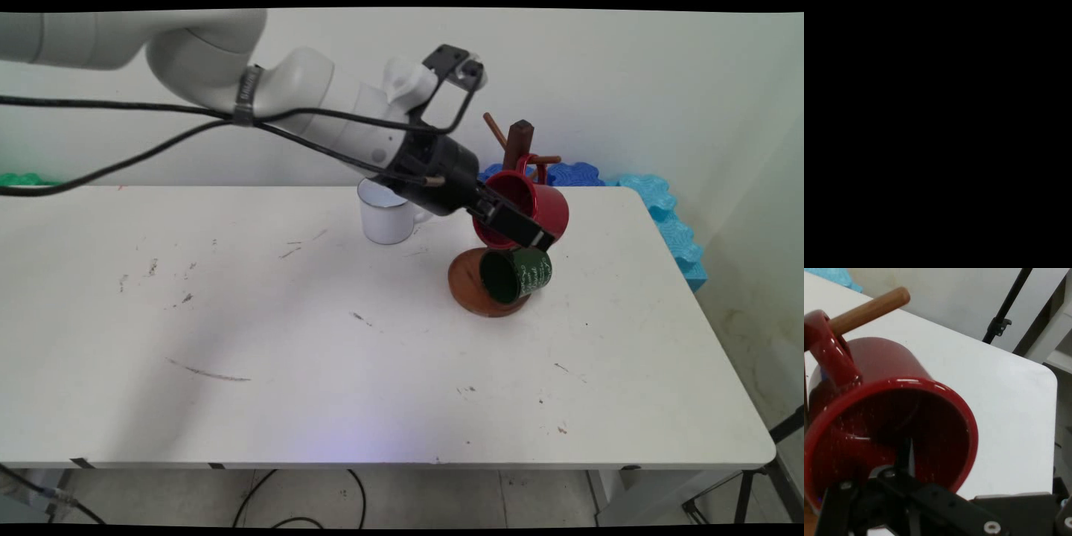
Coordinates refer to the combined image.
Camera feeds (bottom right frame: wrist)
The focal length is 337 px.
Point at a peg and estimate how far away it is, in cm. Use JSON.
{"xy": [868, 310], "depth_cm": 17.5}
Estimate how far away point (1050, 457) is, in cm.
50.8
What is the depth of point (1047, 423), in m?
0.541
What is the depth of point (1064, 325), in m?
1.000
